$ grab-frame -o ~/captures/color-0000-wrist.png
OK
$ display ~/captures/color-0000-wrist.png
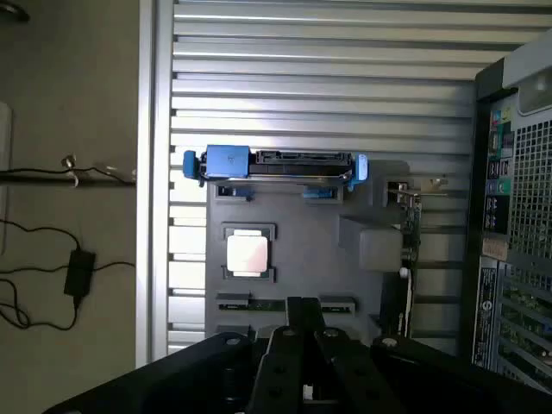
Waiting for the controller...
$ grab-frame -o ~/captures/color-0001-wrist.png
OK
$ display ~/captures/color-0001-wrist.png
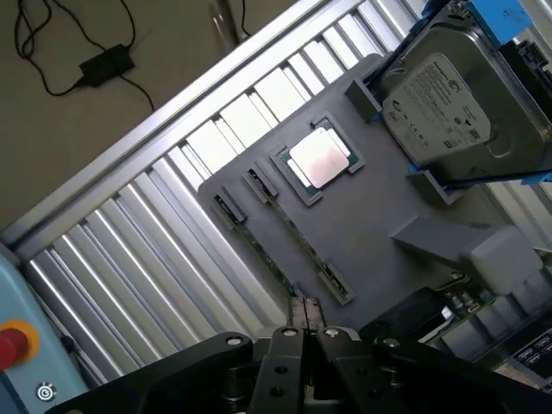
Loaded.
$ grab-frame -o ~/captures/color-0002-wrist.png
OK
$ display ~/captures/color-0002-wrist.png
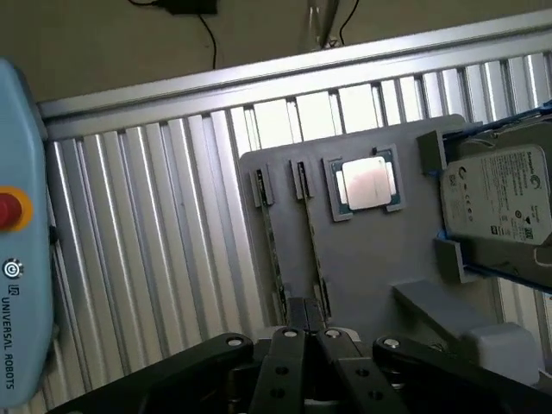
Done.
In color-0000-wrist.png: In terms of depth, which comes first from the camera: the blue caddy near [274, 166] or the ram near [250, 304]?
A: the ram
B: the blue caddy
B
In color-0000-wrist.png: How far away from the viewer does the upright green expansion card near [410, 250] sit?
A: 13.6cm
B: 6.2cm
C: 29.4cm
C
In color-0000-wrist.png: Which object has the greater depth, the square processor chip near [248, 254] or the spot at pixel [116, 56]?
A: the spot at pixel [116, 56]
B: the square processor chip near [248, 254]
A
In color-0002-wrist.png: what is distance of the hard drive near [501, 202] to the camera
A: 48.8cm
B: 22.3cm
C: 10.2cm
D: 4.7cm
B
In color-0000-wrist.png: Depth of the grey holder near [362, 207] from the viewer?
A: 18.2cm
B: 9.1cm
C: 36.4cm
C
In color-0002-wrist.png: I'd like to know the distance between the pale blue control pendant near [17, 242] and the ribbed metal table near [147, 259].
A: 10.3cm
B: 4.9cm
A
